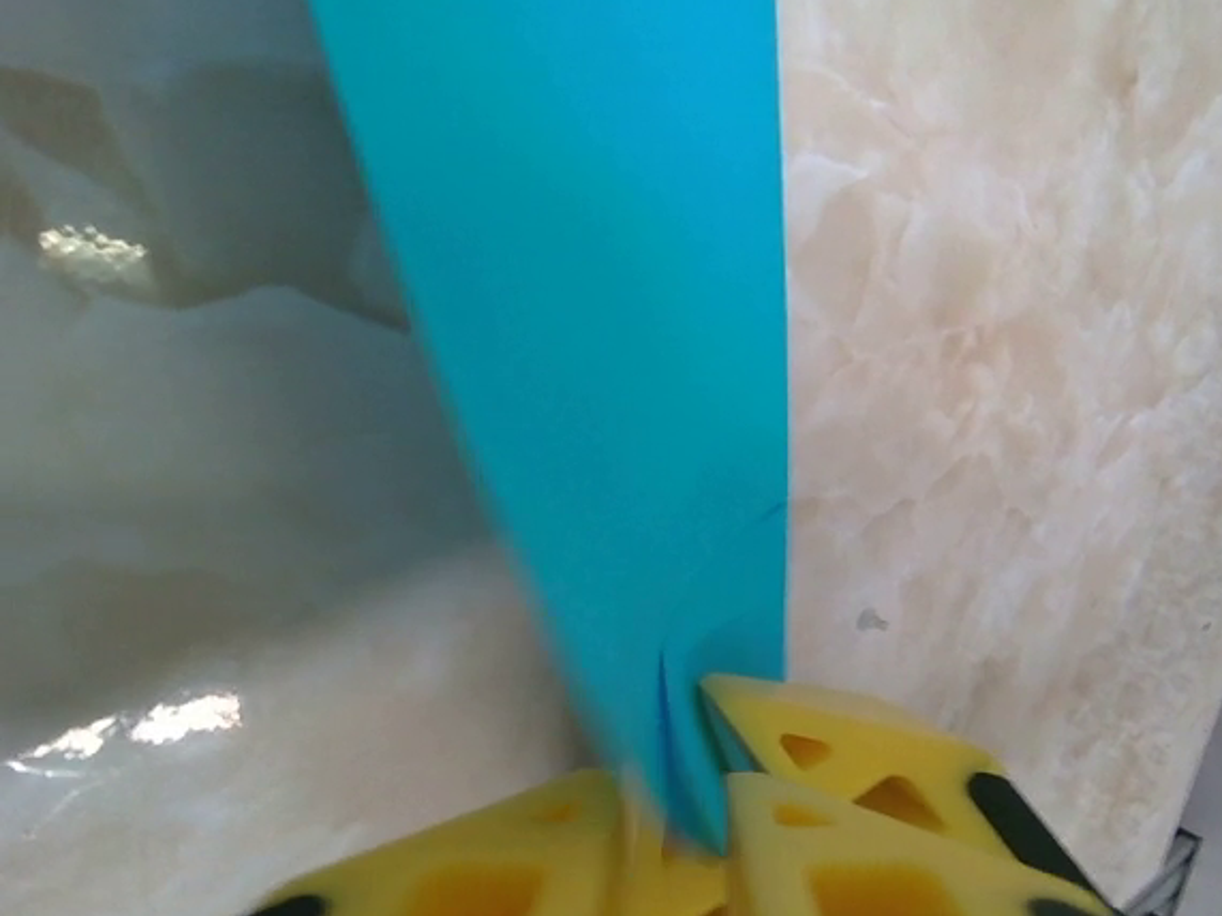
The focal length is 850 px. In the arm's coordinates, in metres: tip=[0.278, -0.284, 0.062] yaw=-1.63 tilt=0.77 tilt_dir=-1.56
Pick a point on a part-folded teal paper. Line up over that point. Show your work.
Part-folded teal paper: at (568, 144)
Where the gripper would land: (454, 641)
Error right in the image ≈ 0.020 m
Error up in the image ≈ 0.068 m
Image right, in the arm's axes = (cos(yaw), sin(yaw)) = (cos(-1.63), sin(-1.63)) = (-0.059, -0.998)
Image up, in the arm's axes = (-sin(yaw), cos(yaw)) = (0.998, -0.059)
Move = error right · image right + error up · image up = 0.020 · (-0.059, -0.998) + 0.068 · (0.998, -0.059) = (0.067, -0.024) m
Goal = tip + move = (0.278, -0.284) + (0.067, -0.024) = (0.345, -0.308) m
Length of the move = √(0.067² + (-0.024)²) = 0.071 m
Lined up to begin with (within 0.02 m)? 0.071 ≥ 0.02, so no
